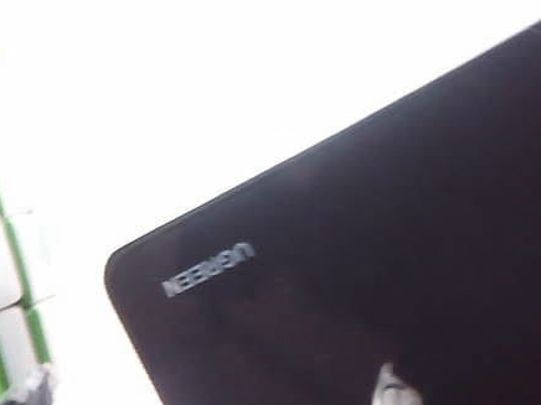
### Taking 40 cm as the threshold, is the spot at column 416, row 100 beyond it from the camera? Write 1 for yes and 0 for no.
0

### So how far is the spot at column 328, row 63 from the spot at column 331, row 387?
11.5 cm

### If you stretched a string from the spot at column 416, row 100 straight to the spot at column 436, row 161, how long would it be?
2.2 cm

### Taking depth into account, what's the distance between the spot at column 11, row 197 and the spot at column 187, row 322?
8.1 cm

